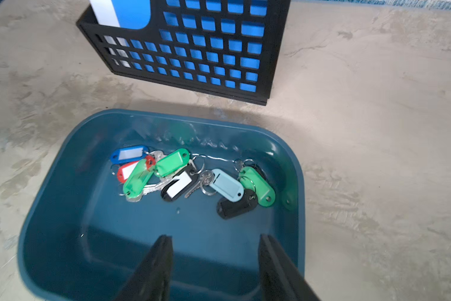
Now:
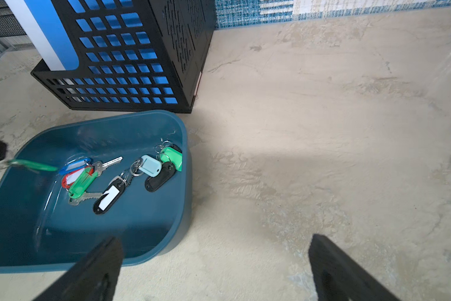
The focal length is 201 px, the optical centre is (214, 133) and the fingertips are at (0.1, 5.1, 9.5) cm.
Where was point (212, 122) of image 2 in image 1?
[294, 123]
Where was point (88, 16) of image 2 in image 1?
out of view
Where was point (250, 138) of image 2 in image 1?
[342, 152]
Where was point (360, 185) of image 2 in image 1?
out of view
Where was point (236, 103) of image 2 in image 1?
[323, 103]
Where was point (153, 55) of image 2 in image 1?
[258, 31]
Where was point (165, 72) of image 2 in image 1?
[262, 56]
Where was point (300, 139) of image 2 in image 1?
[407, 165]
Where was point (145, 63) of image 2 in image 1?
[241, 39]
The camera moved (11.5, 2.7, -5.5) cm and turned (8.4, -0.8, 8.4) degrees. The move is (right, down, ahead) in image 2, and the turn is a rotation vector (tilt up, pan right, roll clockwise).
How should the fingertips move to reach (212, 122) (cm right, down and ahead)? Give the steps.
Match in image 1: (294, 123)
Lens distortion: small
With the camera's turn undone = (294, 123) rotated by (-8.4, 0.8, -8.4) degrees = (297, 141)
Shift in x = 297 - 212 = 85 px
Pixels from centre = 297 - 214 = 83 px
Depth = (focal length · move right - pixels from centre · move ahead) / shift = (201 · 11.5 - 83 · (-5.5)) / 85 = (2311.5 - (-456.5)) / 85 = 2768 / 85 = 32.6 cm
Right of the camera ≈ -0.3 cm
Down from the camera ≈ -1.6 cm
Offset = (right, down, depth) - fingertips = (-0.3, -1.6, 32.6) - (0.1, 5.1, 9.5) = (-0.4, -6.7, 23.1) cm
Would closing now pinch that exact spot? no
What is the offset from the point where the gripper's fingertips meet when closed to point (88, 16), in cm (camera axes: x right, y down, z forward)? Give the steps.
Match in image 1: out of view, so can't triangulate
Depth by eye ≈ 23.4 cm
Right of the camera ≈ -14.8 cm
Down from the camera ≈ -12.7 cm
Offset = (right, down, depth) - fingertips = (-14.8, -12.7, 23.4) - (0.1, 5.1, 9.5) = (-14.9, -17.8, 13.9) cm
Would closing now pinch that exact spot? no
